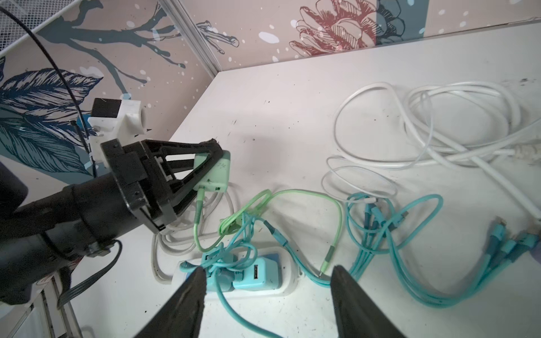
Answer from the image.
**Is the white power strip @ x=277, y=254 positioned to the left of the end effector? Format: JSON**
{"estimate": false}

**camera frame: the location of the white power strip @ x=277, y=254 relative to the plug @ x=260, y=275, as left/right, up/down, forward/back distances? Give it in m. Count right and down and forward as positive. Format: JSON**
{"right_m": 0.019, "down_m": -0.001, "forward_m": 0.046}

